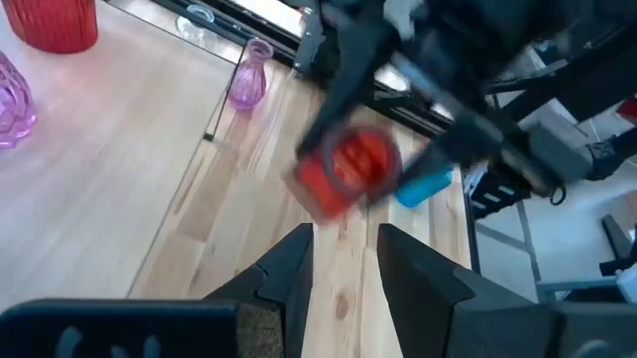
If a person has spotted the ribbed red vase near (54, 25), is looking leftward in the picture the right advice for finding the pink vase near (246, 93)?
Answer:
no
Would pushing the ribbed red vase near (54, 25) toward the gripper mean moving it leftward in the camera's view?
Answer:
no
